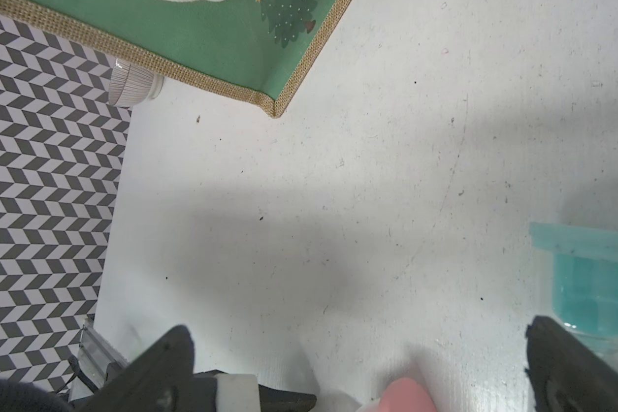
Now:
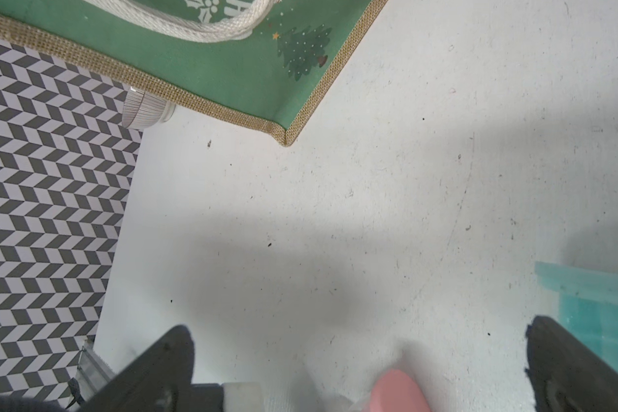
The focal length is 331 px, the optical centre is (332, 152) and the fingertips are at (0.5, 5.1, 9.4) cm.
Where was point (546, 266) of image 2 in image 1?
[541, 226]
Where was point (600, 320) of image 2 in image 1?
[596, 280]
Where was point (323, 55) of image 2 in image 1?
[311, 20]
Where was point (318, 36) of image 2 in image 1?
out of view
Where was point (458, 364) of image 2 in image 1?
[451, 329]
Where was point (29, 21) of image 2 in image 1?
out of view
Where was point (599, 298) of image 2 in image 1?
[595, 255]
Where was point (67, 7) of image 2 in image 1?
out of view
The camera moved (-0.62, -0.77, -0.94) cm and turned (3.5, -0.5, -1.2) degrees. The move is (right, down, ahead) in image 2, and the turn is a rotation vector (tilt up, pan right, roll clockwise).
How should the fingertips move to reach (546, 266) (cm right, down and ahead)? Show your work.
Match in image 1: (541, 226)
Lens distortion: small, but non-square pixels can throw off triangulation
Depth ≈ 15.8 cm
Right of the camera ≈ 10.2 cm
Down from the camera ≈ 5.1 cm
Offset = (right, down, depth) - fingertips = (10.2, 5.1, 15.8) - (0.5, 5.1, 9.4) = (9.7, 0.0, 6.4) cm
If I closed now, would that point be between the fingertips? no
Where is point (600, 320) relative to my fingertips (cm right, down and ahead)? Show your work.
Match in image 1: (596, 280)
Lens distortion: small, but non-square pixels can throw off triangulation
Depth ≈ 13.7 cm
Right of the camera ≈ 11.1 cm
Down from the camera ≈ 6.5 cm
Offset = (right, down, depth) - fingertips = (11.1, 6.5, 13.7) - (0.5, 5.1, 9.4) = (10.6, 1.4, 4.3) cm
If I closed now, would that point be between the fingertips? no
